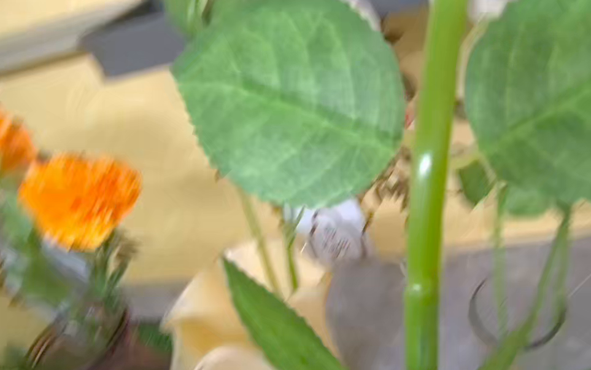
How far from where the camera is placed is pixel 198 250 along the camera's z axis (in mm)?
809

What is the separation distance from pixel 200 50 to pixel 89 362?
0.423 meters

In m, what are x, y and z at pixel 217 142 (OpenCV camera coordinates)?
(-0.013, -0.007, 0.086)

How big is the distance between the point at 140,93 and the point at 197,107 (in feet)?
1.963

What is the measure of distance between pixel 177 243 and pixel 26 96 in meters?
0.279

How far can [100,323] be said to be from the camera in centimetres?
44.9

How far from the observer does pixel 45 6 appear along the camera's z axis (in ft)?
2.001

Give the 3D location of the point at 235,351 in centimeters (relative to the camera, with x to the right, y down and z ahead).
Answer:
(-4.3, 12.1, 33.6)

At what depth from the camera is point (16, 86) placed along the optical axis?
0.705m

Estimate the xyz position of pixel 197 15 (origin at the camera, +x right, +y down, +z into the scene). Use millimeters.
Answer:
(-68, -121, 367)

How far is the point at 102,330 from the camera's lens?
0.448 meters

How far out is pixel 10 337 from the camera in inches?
33.23

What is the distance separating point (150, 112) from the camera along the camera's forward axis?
2.174 ft

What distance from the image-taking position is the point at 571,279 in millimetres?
471

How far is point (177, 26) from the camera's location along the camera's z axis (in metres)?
0.383
